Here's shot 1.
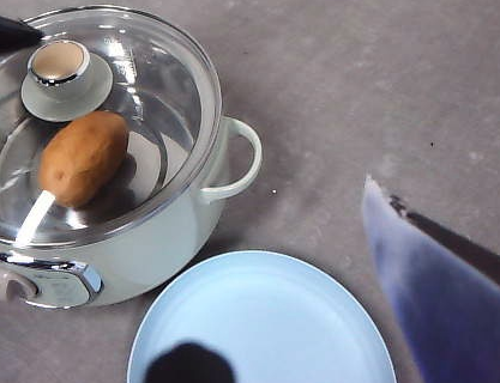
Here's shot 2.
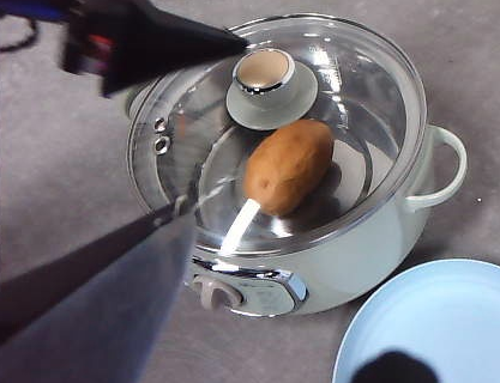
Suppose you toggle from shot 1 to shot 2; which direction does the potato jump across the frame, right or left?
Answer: right
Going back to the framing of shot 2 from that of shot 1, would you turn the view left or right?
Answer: left
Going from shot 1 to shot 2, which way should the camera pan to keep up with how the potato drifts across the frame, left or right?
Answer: right
